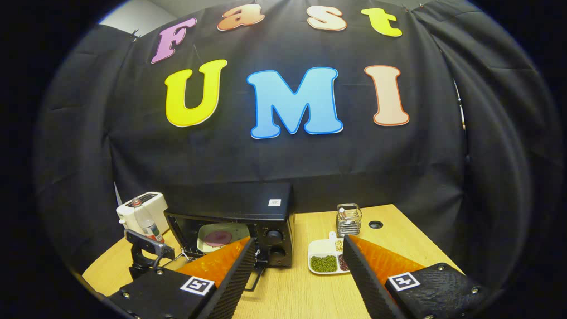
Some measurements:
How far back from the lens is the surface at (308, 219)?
The depth is 606 mm.

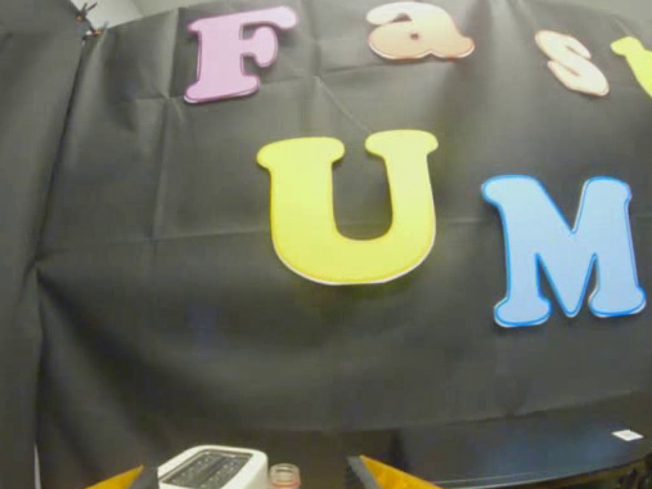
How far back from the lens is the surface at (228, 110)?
The depth is 892 mm.

